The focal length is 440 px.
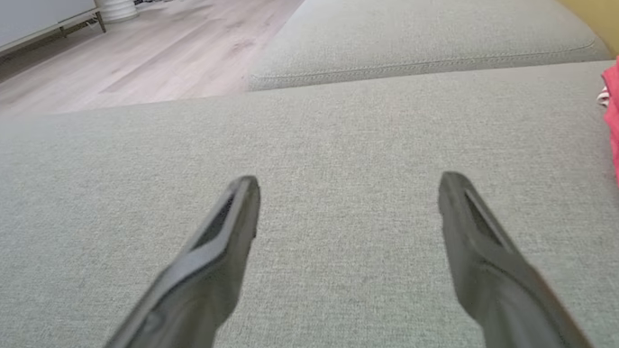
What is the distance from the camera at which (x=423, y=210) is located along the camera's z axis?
0.255 m

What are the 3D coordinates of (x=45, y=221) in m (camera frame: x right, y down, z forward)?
(-0.182, 0.033, 0.321)

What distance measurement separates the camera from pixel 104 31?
118.55 inches

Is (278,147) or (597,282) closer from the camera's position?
(597,282)

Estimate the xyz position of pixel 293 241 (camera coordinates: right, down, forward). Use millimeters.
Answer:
(-9, 38, 254)

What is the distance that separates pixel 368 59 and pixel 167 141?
1.113 feet

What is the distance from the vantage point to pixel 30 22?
2.379m

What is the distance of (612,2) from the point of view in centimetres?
60.5

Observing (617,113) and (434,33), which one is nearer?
(617,113)

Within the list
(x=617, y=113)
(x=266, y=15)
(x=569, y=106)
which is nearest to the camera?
(x=617, y=113)

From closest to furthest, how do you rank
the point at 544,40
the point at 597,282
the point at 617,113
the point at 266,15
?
the point at 597,282, the point at 617,113, the point at 544,40, the point at 266,15

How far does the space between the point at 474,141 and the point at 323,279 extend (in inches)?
6.11

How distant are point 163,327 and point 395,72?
0.589m

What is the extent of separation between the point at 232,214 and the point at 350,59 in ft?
1.880

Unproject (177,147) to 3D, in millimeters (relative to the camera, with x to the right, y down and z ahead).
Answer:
(-109, -22, 377)

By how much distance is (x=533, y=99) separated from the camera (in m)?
0.353

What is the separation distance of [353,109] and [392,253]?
0.185 meters

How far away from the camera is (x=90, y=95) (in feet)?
6.023

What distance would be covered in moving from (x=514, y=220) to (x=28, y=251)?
0.298 metres

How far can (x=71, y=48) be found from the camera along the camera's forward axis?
2.712 meters

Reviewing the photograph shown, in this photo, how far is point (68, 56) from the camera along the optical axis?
8.226 ft

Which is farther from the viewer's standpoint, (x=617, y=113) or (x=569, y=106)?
(x=569, y=106)

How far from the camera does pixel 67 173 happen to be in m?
0.374
